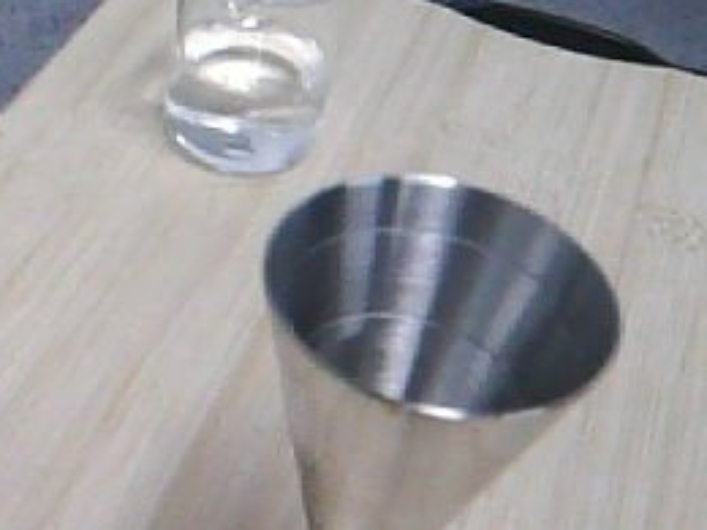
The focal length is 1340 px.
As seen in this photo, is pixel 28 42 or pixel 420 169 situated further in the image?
pixel 28 42

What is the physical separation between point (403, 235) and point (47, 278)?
0.161 m

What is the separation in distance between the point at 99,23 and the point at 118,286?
0.403ft

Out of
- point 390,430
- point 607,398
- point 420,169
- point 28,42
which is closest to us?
point 390,430

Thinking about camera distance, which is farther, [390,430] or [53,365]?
[53,365]

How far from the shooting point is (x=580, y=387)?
17.0 cm

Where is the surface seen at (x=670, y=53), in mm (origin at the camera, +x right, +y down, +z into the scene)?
(113, -76, 504)

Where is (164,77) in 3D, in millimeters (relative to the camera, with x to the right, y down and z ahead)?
(-58, -58, 408)

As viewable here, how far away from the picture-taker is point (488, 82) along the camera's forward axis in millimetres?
437

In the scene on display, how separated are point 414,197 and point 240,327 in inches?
5.67

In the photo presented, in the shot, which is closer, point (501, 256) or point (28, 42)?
point (501, 256)

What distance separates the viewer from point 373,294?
0.642 feet

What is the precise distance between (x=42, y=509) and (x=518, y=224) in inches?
5.31

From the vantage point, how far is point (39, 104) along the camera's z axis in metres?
0.387

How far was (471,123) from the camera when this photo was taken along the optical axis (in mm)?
418

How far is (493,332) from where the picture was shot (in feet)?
0.642

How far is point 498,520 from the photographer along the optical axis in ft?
0.993

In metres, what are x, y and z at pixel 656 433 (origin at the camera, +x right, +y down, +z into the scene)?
(0.072, 0.040, 0.333)

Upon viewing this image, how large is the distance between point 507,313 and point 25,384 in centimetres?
14.8

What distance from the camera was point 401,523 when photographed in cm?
18.9

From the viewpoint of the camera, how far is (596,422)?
1.089 ft

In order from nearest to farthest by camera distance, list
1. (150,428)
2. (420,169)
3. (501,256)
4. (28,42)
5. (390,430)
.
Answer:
(390,430) < (501,256) < (150,428) < (420,169) < (28,42)

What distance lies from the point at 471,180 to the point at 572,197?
29mm
